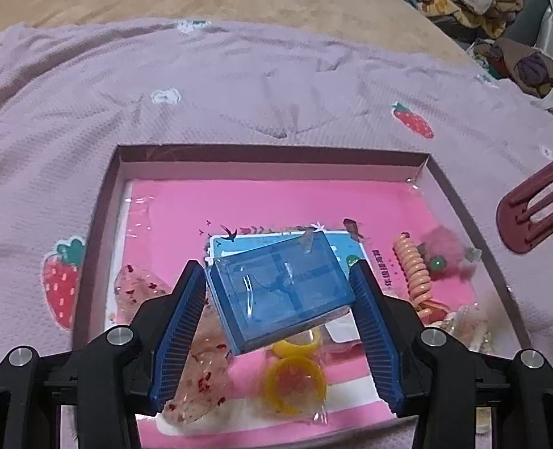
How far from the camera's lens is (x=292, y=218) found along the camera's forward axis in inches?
11.60

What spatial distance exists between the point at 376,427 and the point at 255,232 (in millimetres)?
172

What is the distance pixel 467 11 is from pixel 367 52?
51.04 inches

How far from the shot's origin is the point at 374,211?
1.040 ft

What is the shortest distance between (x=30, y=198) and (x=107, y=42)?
30.1 cm

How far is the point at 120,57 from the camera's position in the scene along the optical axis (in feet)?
1.300

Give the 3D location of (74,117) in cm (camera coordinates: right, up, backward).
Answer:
(-21.1, 10.7, -30.8)

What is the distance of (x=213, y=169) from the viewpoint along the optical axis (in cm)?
30.0

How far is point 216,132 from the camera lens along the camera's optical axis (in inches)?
13.28

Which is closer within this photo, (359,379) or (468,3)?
(359,379)

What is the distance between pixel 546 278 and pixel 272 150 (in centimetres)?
31.9

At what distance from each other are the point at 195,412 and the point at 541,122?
0.733 metres

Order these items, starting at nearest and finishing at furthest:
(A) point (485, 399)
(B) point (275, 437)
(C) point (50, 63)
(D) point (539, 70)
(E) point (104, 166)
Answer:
(A) point (485, 399), (B) point (275, 437), (E) point (104, 166), (C) point (50, 63), (D) point (539, 70)

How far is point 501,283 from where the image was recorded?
244mm

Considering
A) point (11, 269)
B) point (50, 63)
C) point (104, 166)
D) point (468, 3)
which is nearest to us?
point (11, 269)

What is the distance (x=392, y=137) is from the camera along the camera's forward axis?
38.9 cm

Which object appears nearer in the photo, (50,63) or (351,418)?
(351,418)

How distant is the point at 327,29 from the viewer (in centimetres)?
60.9

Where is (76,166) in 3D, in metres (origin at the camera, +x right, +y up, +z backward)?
(-0.181, 0.048, -0.276)

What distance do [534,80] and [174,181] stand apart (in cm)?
160.2

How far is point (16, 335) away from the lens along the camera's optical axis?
0.600ft

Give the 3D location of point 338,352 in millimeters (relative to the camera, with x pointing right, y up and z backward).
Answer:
(41, -87, -223)
